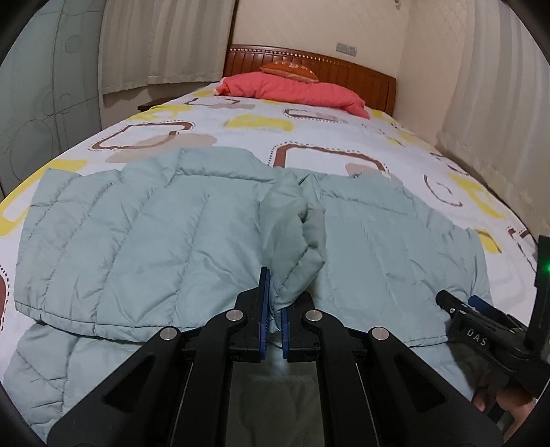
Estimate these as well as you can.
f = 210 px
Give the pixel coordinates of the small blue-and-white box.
no small blue-and-white box in this image
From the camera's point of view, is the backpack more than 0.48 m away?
no backpack in view
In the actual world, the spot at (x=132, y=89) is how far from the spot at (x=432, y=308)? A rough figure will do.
2.33 m
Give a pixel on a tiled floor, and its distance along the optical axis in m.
not in view
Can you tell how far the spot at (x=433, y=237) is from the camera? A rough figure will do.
0.22 m
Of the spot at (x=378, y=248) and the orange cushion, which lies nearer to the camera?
the spot at (x=378, y=248)
